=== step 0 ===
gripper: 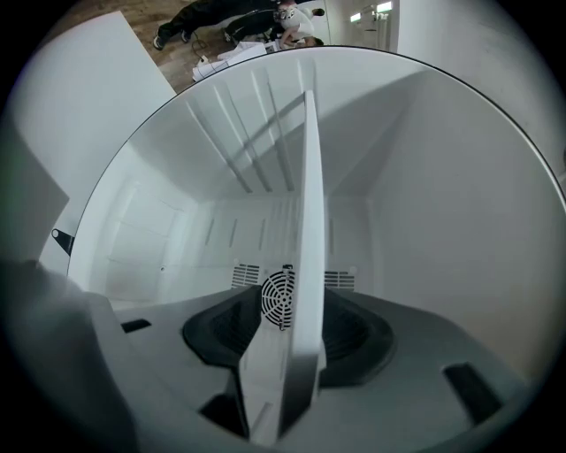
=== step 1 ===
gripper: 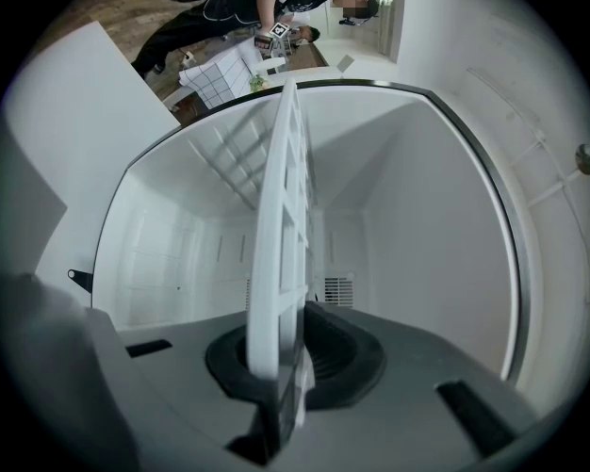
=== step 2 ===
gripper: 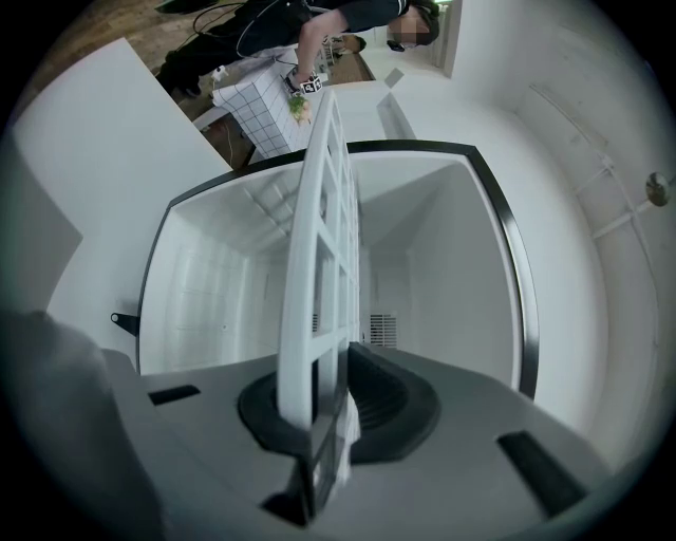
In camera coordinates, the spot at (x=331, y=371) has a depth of 0.065 m.
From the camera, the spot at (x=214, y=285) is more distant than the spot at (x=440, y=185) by 0.067 m.
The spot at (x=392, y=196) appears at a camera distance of 0.154 m.
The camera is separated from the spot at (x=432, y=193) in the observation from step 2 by 0.148 m.
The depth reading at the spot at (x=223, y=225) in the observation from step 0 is 0.240 m.
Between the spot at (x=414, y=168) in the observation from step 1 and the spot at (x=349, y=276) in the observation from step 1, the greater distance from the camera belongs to the spot at (x=349, y=276) in the observation from step 1.
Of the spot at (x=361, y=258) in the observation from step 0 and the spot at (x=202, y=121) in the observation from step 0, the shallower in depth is the spot at (x=202, y=121) in the observation from step 0.
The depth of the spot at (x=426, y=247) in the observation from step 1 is 0.120 m.
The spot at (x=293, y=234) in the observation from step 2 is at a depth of 0.056 m.
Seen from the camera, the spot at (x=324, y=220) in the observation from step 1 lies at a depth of 0.214 m.
